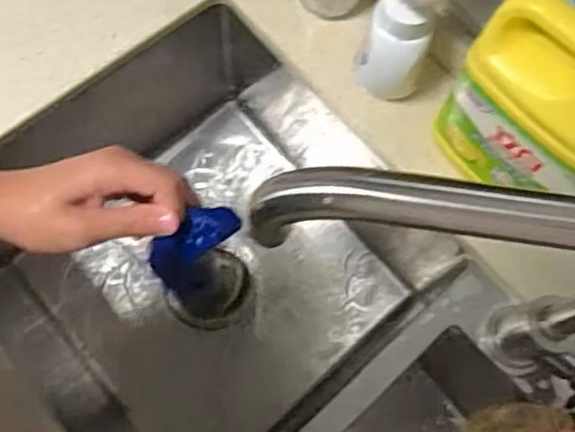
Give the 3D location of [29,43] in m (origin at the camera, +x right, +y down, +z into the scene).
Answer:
(-0.252, -0.171, 0.638)

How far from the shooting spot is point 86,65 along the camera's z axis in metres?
0.628

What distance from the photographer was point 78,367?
0.759 metres

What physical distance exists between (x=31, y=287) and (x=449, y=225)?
613 millimetres

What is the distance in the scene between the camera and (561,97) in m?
0.411

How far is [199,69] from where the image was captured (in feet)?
2.621

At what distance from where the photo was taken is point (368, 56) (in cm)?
57.1

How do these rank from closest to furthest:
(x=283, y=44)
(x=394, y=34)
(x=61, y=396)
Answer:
(x=394, y=34) < (x=283, y=44) < (x=61, y=396)

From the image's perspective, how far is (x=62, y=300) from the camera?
76.9cm

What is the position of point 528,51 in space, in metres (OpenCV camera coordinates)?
(0.164, -0.111, 0.421)

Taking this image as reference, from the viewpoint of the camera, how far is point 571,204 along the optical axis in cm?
26.5

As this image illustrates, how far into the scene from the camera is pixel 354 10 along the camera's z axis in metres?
0.643

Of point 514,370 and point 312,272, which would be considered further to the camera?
point 312,272

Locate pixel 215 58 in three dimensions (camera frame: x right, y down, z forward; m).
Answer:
(-0.089, -0.196, 0.794)

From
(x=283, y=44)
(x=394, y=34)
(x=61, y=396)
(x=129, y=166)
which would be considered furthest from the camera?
(x=61, y=396)

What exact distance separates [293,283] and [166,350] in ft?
0.537

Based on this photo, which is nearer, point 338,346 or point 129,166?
point 129,166

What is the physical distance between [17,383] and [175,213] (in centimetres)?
25.3

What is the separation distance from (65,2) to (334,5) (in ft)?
0.898

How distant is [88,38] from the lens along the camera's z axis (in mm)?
638

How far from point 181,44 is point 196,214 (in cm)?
39.6

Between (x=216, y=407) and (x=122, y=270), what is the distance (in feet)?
0.625

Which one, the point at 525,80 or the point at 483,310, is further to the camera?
the point at 483,310
